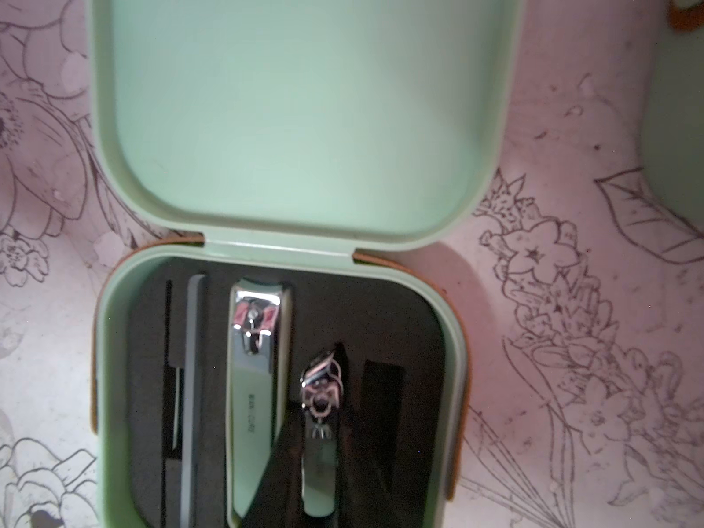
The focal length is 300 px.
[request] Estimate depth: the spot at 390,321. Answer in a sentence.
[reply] I'd estimate 9.5 cm.
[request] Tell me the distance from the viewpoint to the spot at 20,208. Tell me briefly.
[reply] About 9.7 cm.
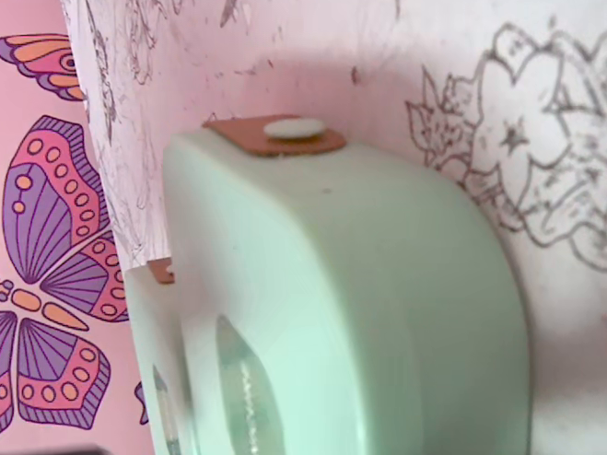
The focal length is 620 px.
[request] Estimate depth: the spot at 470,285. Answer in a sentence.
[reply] I'd estimate 8.3 cm.
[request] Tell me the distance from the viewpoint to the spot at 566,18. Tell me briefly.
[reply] About 7.0 cm.
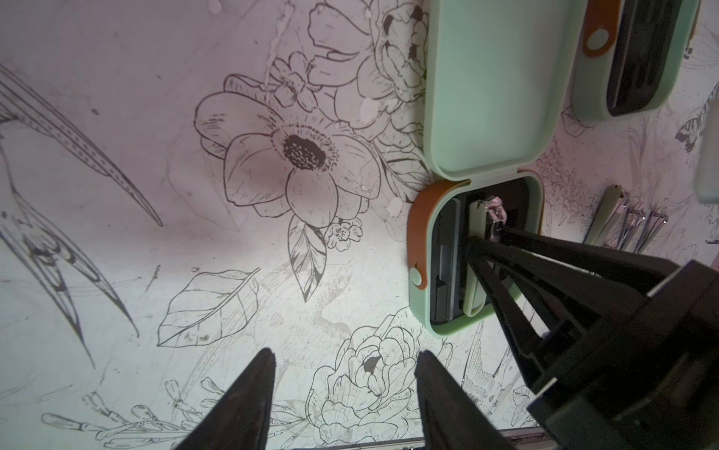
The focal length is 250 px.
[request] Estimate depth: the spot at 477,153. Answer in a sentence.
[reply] I'd estimate 16.0 cm.
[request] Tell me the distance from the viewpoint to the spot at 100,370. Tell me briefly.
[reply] About 12.3 cm.
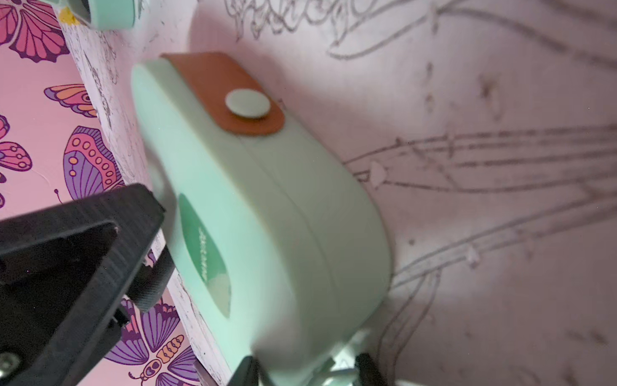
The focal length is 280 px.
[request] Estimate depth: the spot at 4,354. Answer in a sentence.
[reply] I'd estimate 8.5 cm.
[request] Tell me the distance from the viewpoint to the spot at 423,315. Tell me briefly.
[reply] About 6.7 cm.
